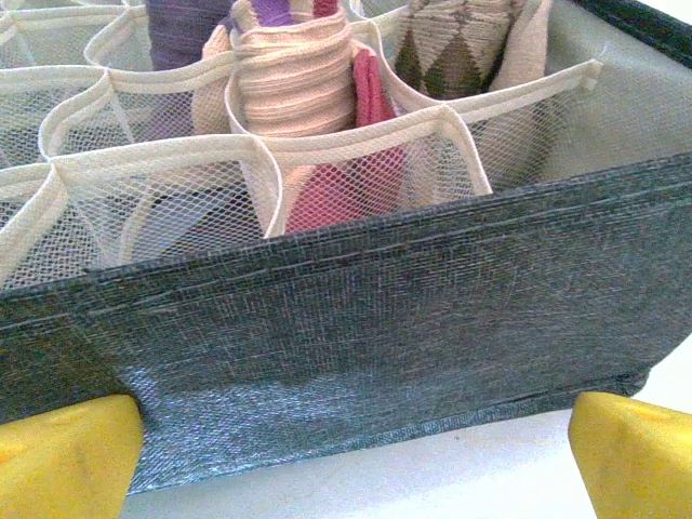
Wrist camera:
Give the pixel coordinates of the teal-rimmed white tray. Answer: I can't tell, because I don't see any teal-rimmed white tray.
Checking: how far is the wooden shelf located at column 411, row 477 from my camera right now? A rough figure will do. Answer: I can't find the wooden shelf in this picture.
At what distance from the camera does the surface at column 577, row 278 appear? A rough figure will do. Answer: 10 centimeters
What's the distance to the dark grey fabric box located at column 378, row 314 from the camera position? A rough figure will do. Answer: 9 centimeters
